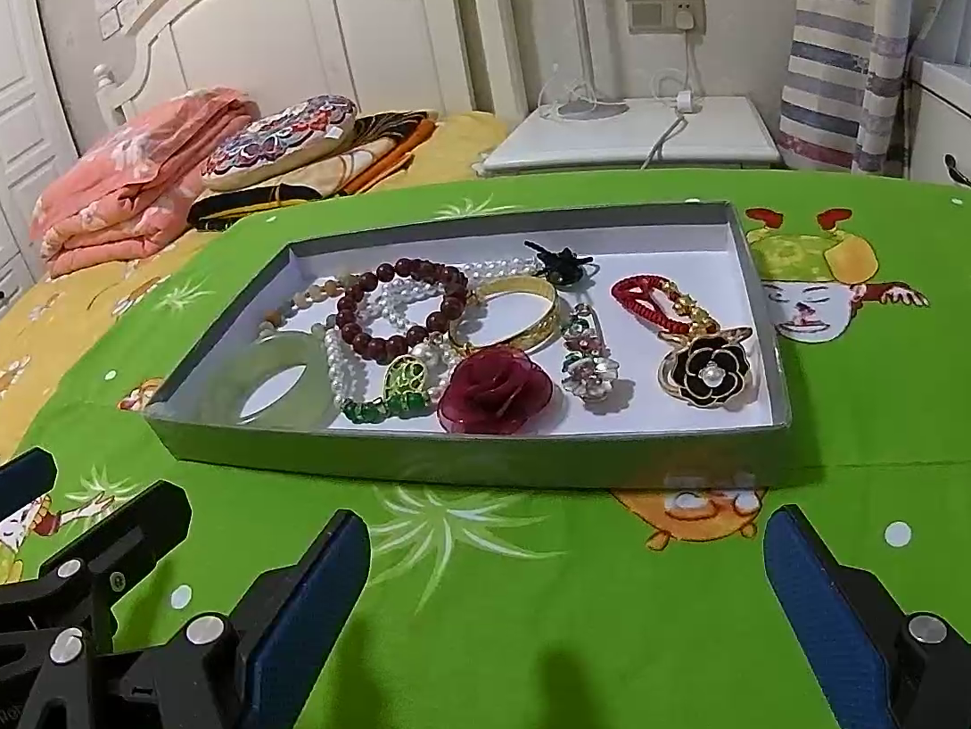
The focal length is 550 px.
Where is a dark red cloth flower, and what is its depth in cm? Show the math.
Pixel: (497, 388)
Edges: (446, 390), (553, 390)
Span in pixels = 553 - 446 = 107 px
Real span ≈ 4.4 cm
Depth = focal length × real span / span in pixels = 550 × 4.4 / 107 = 22.6 cm
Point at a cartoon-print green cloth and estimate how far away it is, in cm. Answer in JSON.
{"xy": [566, 722], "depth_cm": 13.6}
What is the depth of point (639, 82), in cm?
115.9
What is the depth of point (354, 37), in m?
1.134
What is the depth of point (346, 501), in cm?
20.7
